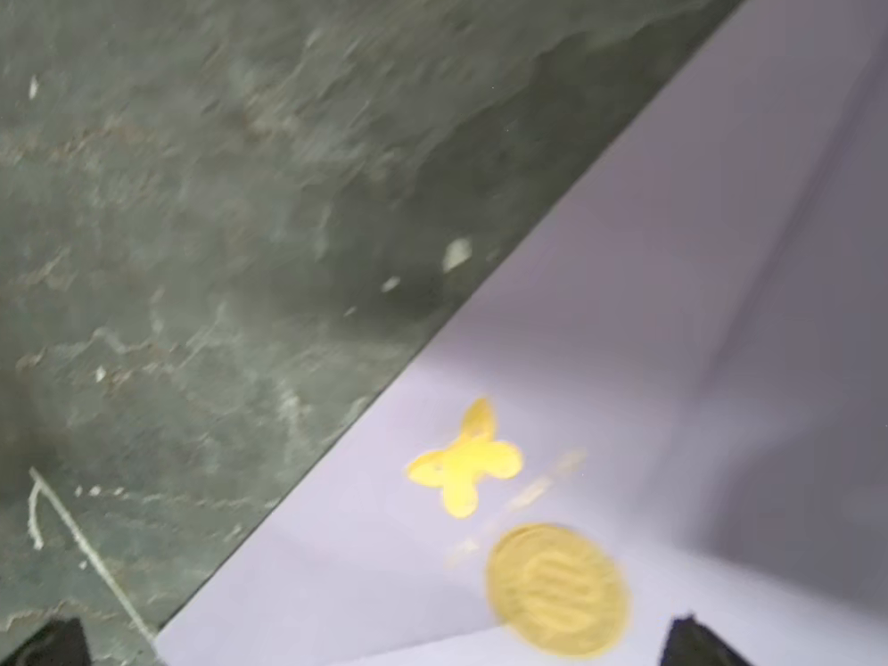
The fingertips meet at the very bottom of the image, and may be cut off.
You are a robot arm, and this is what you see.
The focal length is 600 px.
**how far ahead of the gripper tips is the envelope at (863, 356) along its axis
(Unit: inches)**
1.0 inches

**what's the side-to-side gap from the fingers to the envelope
(Unit: inches)**
right 3.1 inches

